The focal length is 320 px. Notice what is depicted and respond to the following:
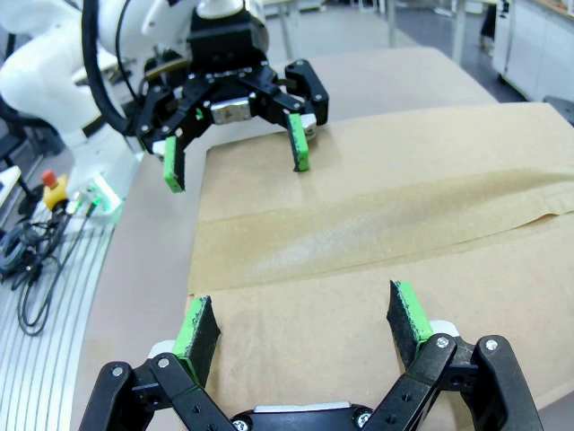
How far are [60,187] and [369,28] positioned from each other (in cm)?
337.0

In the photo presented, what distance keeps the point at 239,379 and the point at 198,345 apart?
0.032m

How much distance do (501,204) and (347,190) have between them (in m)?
0.101

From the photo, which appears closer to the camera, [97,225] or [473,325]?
[473,325]

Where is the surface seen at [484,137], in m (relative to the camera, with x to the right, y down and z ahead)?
(0.154, -0.067, 0.217)

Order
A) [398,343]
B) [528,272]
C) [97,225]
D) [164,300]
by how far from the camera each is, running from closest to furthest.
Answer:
[398,343] < [528,272] < [164,300] < [97,225]

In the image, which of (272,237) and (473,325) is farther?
(272,237)

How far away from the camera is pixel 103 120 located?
0.519m

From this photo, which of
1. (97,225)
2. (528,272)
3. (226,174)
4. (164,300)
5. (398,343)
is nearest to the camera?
(398,343)

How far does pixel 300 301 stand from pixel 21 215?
9.383 ft

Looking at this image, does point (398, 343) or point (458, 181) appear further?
point (458, 181)

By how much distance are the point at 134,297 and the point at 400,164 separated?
0.926 feet

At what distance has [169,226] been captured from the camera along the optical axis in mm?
372

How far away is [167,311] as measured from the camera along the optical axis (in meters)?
0.295

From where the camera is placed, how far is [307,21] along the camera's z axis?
341.1 cm

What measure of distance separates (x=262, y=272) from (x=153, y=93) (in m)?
0.181

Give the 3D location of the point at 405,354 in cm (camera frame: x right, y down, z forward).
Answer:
(4.5, 5.0, 11.3)

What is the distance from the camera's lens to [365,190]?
200mm

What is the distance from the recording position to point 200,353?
4.65 inches

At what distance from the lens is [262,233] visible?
0.189 m

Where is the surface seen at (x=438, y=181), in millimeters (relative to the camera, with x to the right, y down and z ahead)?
(98, -27, 196)

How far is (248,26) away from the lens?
0.222 m

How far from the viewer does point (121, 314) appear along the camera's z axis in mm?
299
